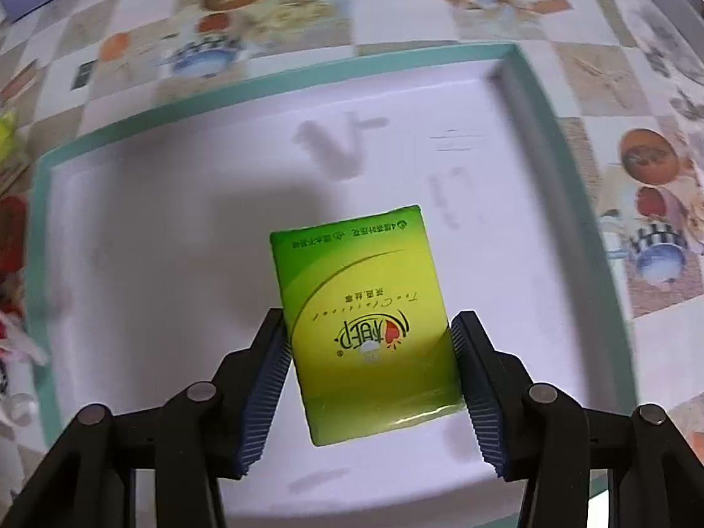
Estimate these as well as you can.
**What's the distance to the green tissue pack near (365, 319) from the camera position? Measure in cm. Roughly is fine. Digits only.**
10

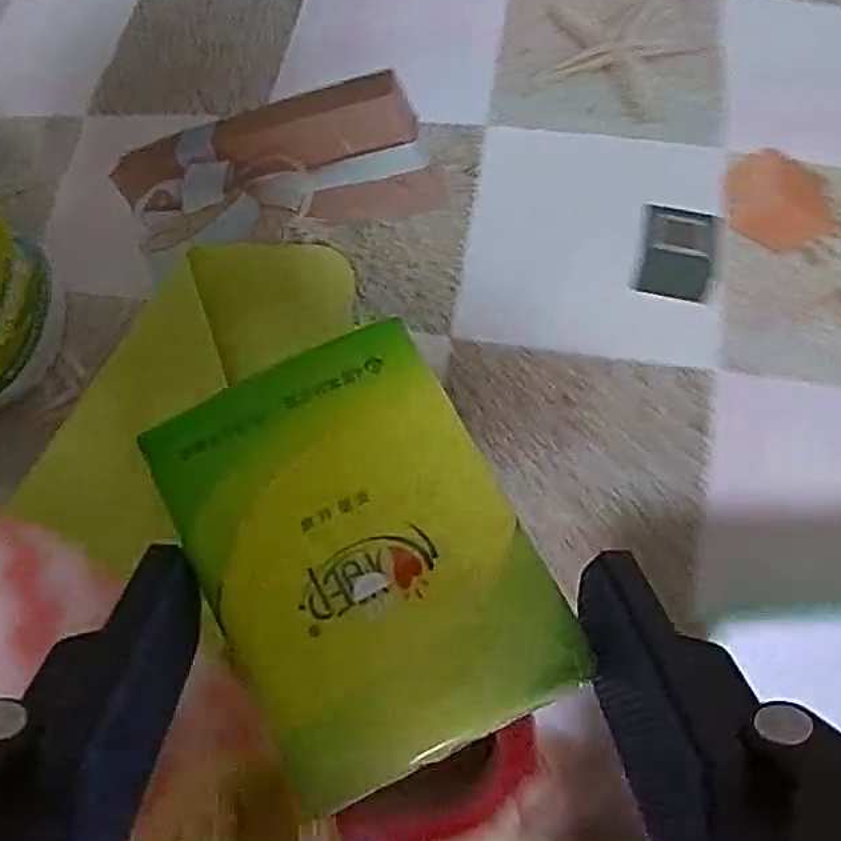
**What's the distance to the green tissue pack near (391, 613) from the camera position? Measure in cm. Roughly is fine. Digits only.**
11

